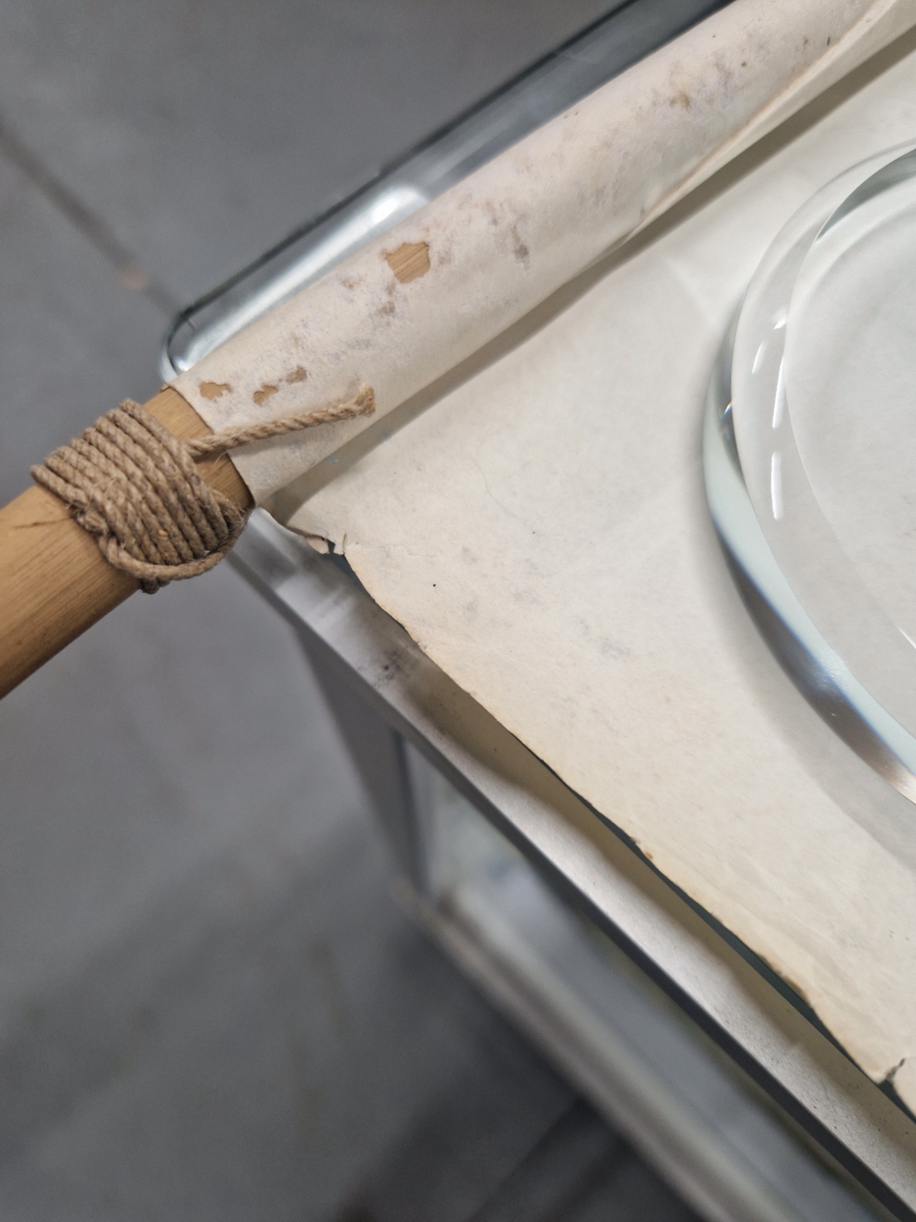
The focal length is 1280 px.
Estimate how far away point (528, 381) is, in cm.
37.6
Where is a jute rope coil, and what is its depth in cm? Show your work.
Pixel: (161, 489)
Endpoints: (71, 511), (374, 409)
Span in pixels = √((374 − 71)² + (511 − 409)²) = 320 px
True span ≈ 8.0 cm
Distance from the camera = focal length × true span / span in pixels = 1280 × 8.0 / 320 = 32.0 cm
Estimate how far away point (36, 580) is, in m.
0.31
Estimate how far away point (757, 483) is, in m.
0.34
